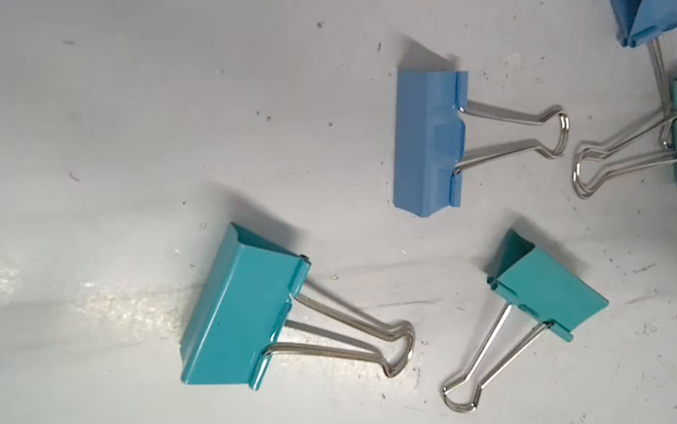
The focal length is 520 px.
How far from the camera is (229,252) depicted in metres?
0.18

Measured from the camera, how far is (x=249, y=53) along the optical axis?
181mm

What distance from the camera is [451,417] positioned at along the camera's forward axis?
24.9cm

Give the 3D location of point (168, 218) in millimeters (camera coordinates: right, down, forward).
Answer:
(-62, 2, 186)

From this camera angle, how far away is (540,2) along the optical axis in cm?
21.2

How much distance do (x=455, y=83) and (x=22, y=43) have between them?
0.492ft

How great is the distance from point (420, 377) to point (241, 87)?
0.467ft

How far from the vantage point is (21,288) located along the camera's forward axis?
0.18m

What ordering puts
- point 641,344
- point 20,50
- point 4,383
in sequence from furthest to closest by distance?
point 641,344 → point 4,383 → point 20,50

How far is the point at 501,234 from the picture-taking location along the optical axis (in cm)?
23.3

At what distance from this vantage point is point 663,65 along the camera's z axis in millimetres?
237

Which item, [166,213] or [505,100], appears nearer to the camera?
[166,213]

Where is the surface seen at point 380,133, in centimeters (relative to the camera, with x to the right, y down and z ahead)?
(1.6, -2.9, 20.4)

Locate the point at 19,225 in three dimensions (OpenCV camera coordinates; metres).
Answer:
(-0.108, 0.004, 0.171)

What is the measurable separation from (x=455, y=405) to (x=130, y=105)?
18.6 cm

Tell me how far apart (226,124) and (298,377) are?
0.337 feet

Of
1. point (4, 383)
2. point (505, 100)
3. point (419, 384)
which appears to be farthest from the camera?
point (419, 384)

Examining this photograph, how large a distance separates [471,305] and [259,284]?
103 mm

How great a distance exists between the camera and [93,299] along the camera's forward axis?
18.4 cm

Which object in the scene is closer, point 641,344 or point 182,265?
point 182,265

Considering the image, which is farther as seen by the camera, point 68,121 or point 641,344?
point 641,344

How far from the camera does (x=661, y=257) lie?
10.49 inches

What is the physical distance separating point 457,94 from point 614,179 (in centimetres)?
9.5
